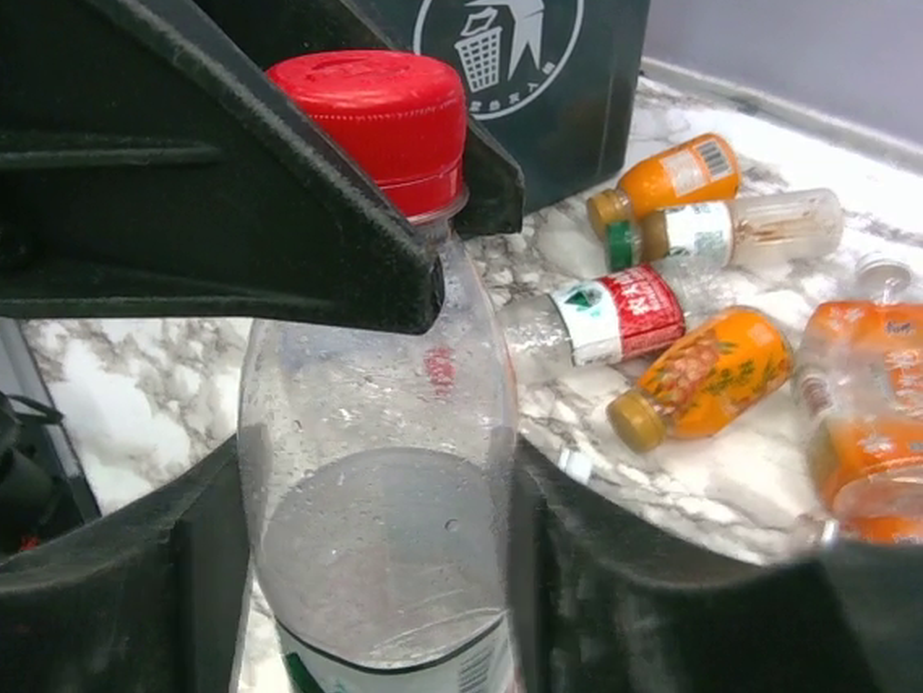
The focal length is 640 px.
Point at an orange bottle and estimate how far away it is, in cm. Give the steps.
Position in the image: (693, 172)
Endpoints: (588, 208), (737, 159)
Apparent span = √((737 − 588)² + (208 − 159)²) = 157 px
Physical span ≈ 12.4 cm
Distance from the camera = focal length × physical span / apparent span = 640 × 12.4 / 157 = 50.5 cm
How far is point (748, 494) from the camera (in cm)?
40.4
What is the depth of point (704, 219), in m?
0.488
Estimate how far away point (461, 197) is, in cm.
10.0
